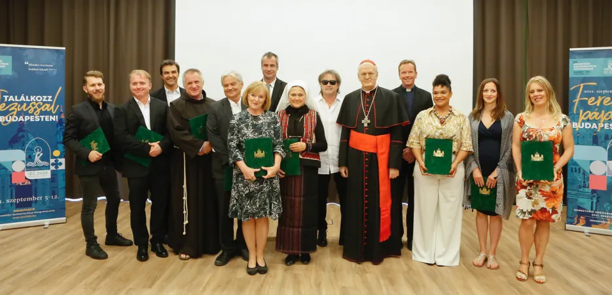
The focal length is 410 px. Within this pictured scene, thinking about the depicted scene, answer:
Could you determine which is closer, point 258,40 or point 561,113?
point 561,113

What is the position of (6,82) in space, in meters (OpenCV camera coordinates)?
(-3.09, -0.67, 4.26)

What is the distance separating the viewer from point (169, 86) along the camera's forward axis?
3828 mm

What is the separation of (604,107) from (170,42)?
5.22 m

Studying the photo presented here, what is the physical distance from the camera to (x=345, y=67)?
5395mm

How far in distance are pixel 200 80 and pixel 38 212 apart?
2.64 meters

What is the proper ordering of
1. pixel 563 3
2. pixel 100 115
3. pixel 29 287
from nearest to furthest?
pixel 29 287, pixel 100 115, pixel 563 3

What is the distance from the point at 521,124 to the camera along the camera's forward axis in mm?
3000

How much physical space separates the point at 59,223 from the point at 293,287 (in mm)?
3096

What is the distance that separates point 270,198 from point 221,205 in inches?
20.7

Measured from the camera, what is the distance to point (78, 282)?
2.95 m

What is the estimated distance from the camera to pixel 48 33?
568 cm

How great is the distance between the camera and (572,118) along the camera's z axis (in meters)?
4.43

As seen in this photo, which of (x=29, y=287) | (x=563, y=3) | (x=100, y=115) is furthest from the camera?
(x=563, y=3)

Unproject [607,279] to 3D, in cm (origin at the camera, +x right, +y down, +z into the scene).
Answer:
(223, 98, 305)

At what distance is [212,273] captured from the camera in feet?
10.3

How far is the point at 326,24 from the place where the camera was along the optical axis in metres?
5.39

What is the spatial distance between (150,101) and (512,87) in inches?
175

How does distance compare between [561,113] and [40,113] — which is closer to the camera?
[561,113]

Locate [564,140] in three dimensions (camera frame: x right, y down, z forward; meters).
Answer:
(1.83, -0.05, 2.92)

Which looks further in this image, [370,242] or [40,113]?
[40,113]

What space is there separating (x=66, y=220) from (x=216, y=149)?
8.65ft

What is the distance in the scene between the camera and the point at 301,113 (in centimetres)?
320
